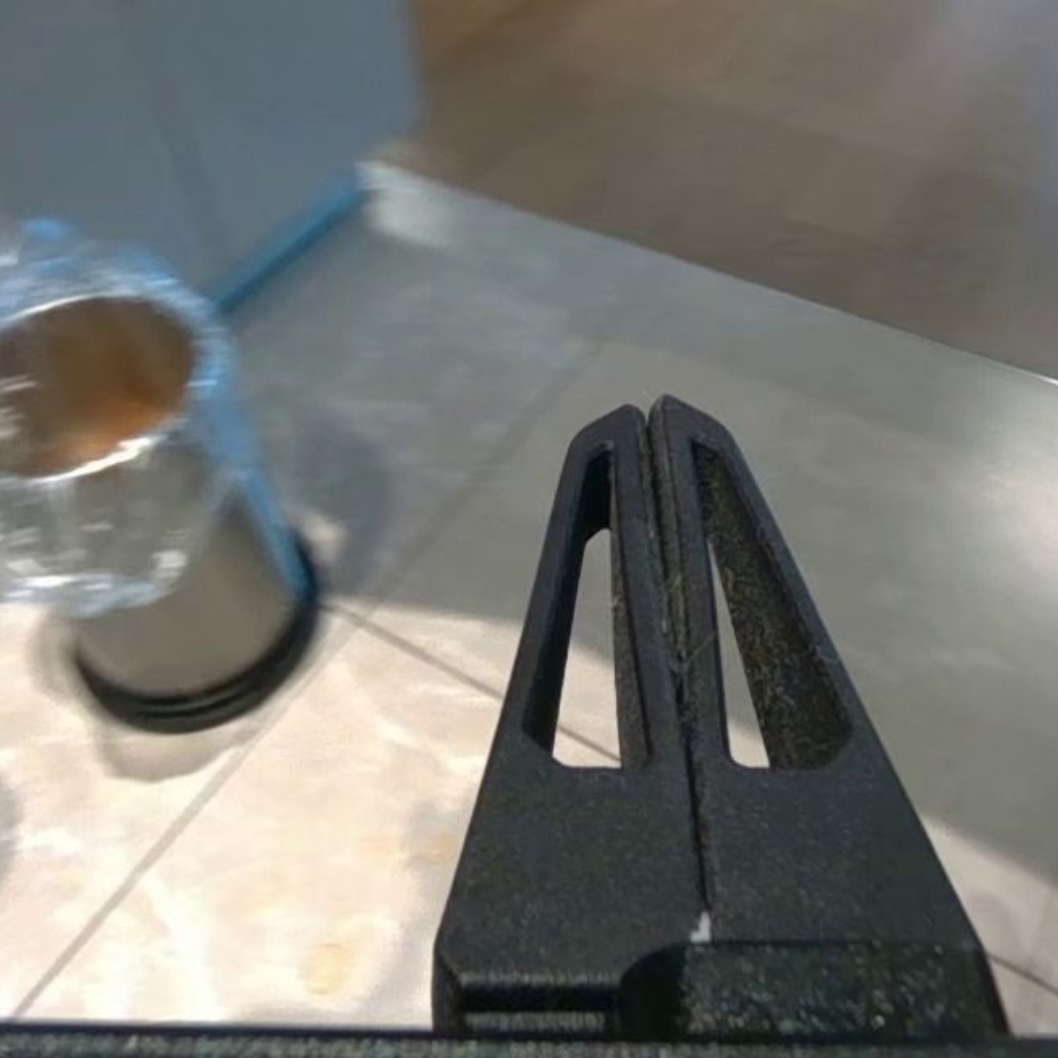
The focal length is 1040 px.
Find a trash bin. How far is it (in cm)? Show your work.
Pixel: (83, 478)
Opposite edges: (11, 599), (234, 364)
Apparent size = sqrt((234 - 11)**2 + (599 - 364)**2) = 324 px
Physical size ~ 20.9 cm
Distance from the camera = focal length * physical size / apparent size = 1040 * 20.9 / 324 = 67.1 cm
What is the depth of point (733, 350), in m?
1.11
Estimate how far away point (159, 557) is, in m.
0.69
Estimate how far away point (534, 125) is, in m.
1.42
